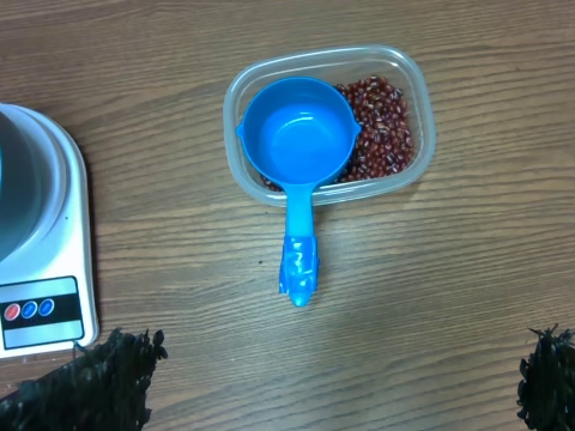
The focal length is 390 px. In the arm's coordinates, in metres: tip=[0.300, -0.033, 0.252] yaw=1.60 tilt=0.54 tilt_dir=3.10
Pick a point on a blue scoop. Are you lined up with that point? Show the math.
Blue scoop: at (297, 131)
Spot straight below the gripper: (333, 283)
Error right in the picture ~ -0.032 m
Error up in the picture ~ 0.132 m
Picture right, in the arm's axes = (cos(yaw), sin(yaw)) = (cos(1.60), sin(1.60)) = (-0.029, 1.000)
Picture up, in the arm's axes = (-sin(yaw), cos(yaw)) = (-1.000, -0.029)
Move = error right * picture right + error up * picture up = -0.032 * (-0.029, 1.000) + 0.132 * (-1.000, -0.029) = (-0.131, -0.036) m
New position = tip + move = (0.300, -0.033) + (-0.131, -0.036) = (0.169, -0.069) m
Length of the move = sqrt((-0.131)**2 + (-0.036)**2) = 0.136 m
Lined up (within 0.02 m)? 0.136 >= 0.02, so no
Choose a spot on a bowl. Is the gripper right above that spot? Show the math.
Bowl: at (343, 65)
Spot straight below the gripper: (333, 283)
Error right in the picture ~ 0.005 m
Error up in the picture ~ 0.178 m
Picture right, in the arm's axes = (cos(yaw), sin(yaw)) = (cos(1.60), sin(1.60)) = (-0.029, 1.000)
Picture up, in the arm's axes = (-sin(yaw), cos(yaw)) = (-1.000, -0.029)
Move = error right * picture right + error up * picture up = 0.005 * (-0.029, 1.000) + 0.178 * (-1.000, -0.029) = (-0.178, 0.000) m
New position = tip + move = (0.300, -0.033) + (-0.178, 0.000) = (0.122, -0.033) m
Length of the move = sqrt((-0.178)**2 + 0.000**2) = 0.178 m
Lined up (within 0.02 m)? 0.178 >= 0.02, so no
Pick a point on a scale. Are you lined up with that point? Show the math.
Scale: at (29, 298)
Spot straight below the gripper: (333, 283)
Error right in the picture ~ -0.260 m
Error up in the picture ~ -0.014 m
Picture right, in the arm's axes = (cos(yaw), sin(yaw)) = (cos(1.60), sin(1.60)) = (-0.029, 1.000)
Picture up, in the arm's axes = (-sin(yaw), cos(yaw)) = (-1.000, -0.029)
Move = error right * picture right + error up * picture up = -0.260 * (-0.029, 1.000) + (-0.014) * (-1.000, -0.029) = (0.022, -0.260) m
New position = tip + move = (0.300, -0.033) + (0.022, -0.260) = (0.322, -0.293) m
Length of the move = sqrt(0.022**2 + (-0.260)**2) = 0.261 m
Lined up (within 0.02 m)? 0.261 >= 0.02, so no
